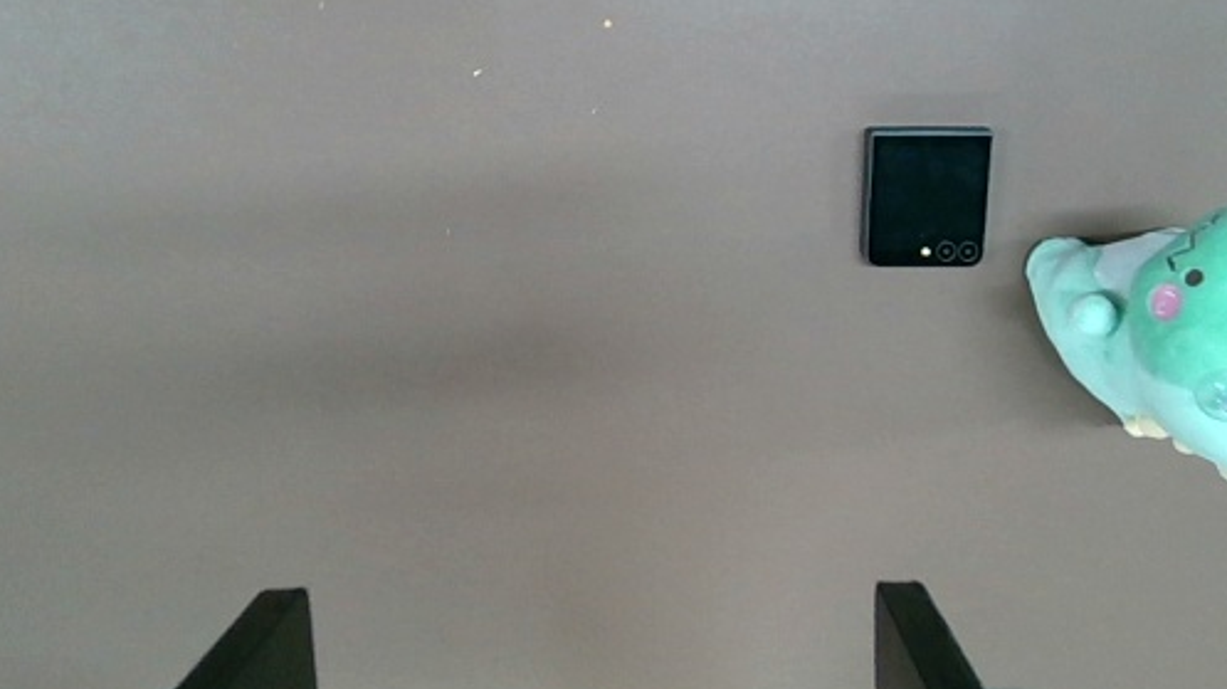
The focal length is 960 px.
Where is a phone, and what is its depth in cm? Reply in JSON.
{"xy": [929, 196], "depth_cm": 57.3}
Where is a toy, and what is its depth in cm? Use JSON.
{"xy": [1208, 342], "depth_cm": 42.7}
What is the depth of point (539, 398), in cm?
61.1
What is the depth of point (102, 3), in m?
0.560
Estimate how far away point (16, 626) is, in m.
0.657
